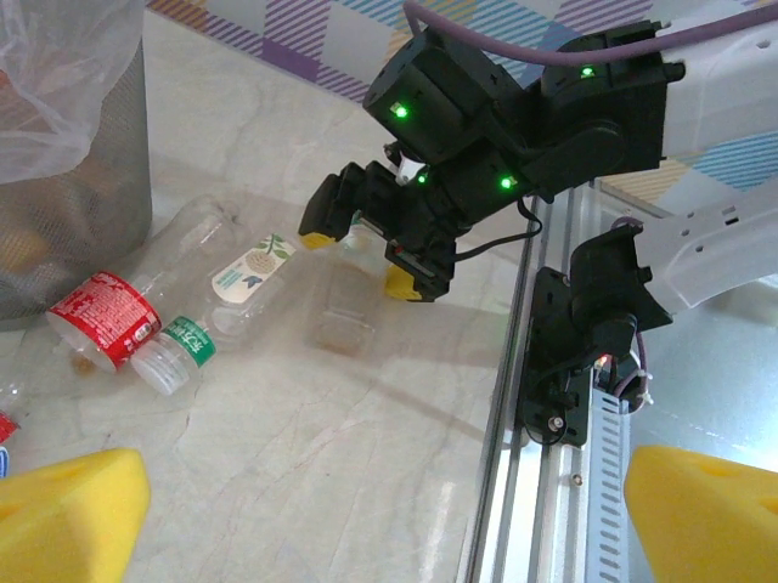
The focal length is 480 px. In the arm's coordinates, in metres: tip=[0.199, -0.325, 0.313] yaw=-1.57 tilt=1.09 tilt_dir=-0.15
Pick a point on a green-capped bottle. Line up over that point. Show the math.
Green-capped bottle: at (225, 292)
Spot straight below the gripper: below the picture
Error right in the picture ≈ -0.062 m
Error up in the picture ≈ 0.190 m
Picture right, in the arm's axes = (cos(yaw), sin(yaw)) = (cos(-1.57), sin(-1.57)) = (0.001, -1.000)
Picture up, in the arm's axes = (-sin(yaw), cos(yaw)) = (1.000, 0.001)
Move = error right * picture right + error up * picture up = -0.062 * (0.001, -1.000) + 0.190 * (1.000, 0.001) = (0.190, 0.062) m
Target = tip + move = (0.199, -0.325) + (0.190, 0.062) = (0.389, -0.263) m
Distance to move = sqrt(0.190^2 + 0.062^2) = 0.200 m
Already lined up (within 0.02 m)? 0.200 >= 0.02, so no
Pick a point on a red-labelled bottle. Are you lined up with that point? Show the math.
Red-labelled bottle: at (105, 322)
Spot straight below the gripper: below the picture
Error right in the picture ≈ -0.137 m
Error up in the picture ≈ 0.150 m
Picture right, in the arm's axes = (cos(yaw), sin(yaw)) = (cos(-1.57), sin(-1.57)) = (0.001, -1.000)
Picture up, in the arm's axes = (-sin(yaw), cos(yaw)) = (1.000, 0.001)
Move = error right * picture right + error up * picture up = -0.137 * (0.001, -1.000) + 0.150 * (1.000, 0.001) = (0.150, 0.137) m
Target = tip + move = (0.199, -0.325) + (0.150, 0.137) = (0.349, -0.188) m
Distance to move = sqrt(0.150^2 + 0.137^2) = 0.203 m
Lined up (within 0.02 m)? 0.203 >= 0.02, so no
